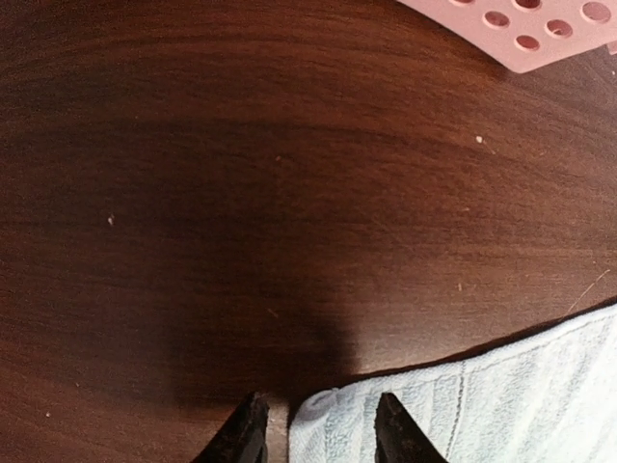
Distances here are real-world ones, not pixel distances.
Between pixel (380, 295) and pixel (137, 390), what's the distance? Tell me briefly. 3.6 inches or so.
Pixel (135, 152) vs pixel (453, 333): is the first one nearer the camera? yes
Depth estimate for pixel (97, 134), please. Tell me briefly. Estimated at 3.2 inches.
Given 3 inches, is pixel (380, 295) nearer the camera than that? no
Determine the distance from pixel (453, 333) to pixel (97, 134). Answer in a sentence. I get 5.6 inches.
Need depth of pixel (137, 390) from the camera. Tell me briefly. Roughly 3.6 inches from the viewpoint.
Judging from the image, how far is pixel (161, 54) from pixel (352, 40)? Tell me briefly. Estimated: 2.5 inches.
